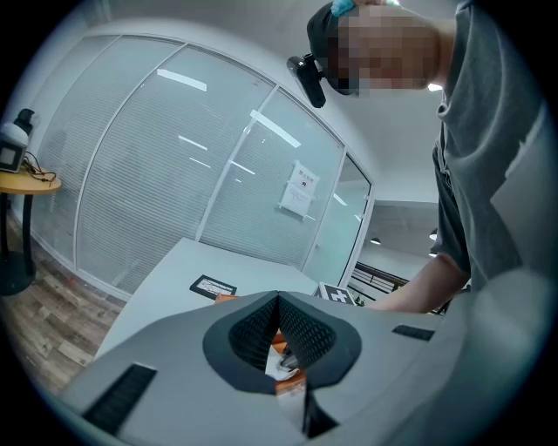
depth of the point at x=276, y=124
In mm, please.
1050 mm
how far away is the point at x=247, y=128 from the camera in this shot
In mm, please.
940 mm
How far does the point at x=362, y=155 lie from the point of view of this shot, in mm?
1692 mm
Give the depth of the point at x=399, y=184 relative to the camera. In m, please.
1.699 m
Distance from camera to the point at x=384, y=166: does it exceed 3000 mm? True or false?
False
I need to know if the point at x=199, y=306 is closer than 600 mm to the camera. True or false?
True
